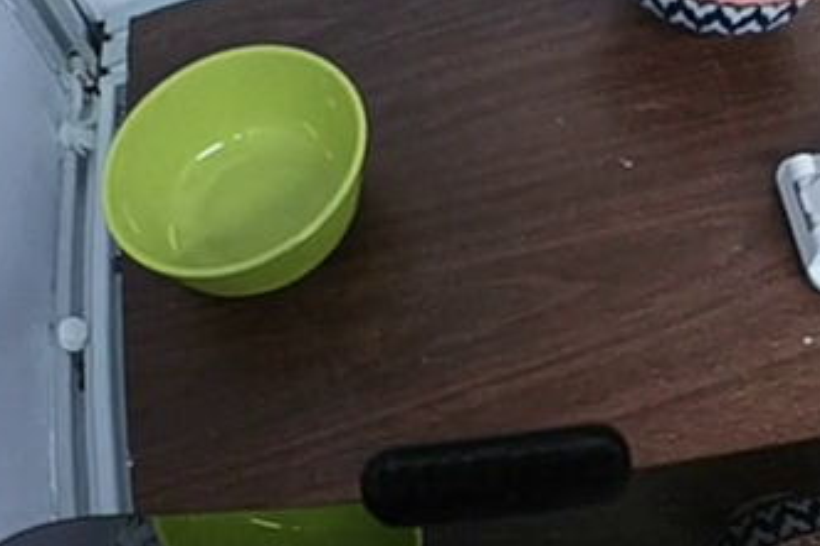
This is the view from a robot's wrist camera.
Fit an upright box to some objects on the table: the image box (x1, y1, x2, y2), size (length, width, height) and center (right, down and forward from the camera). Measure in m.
- green bowl: [104, 44, 368, 296], [0.112, 0.111, 0.051], [-0.071, -0.035, 0.351] m

